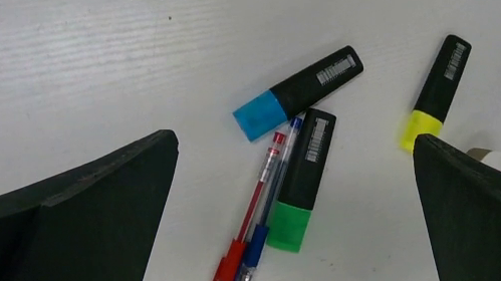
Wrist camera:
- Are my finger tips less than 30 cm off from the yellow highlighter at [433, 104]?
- Yes.
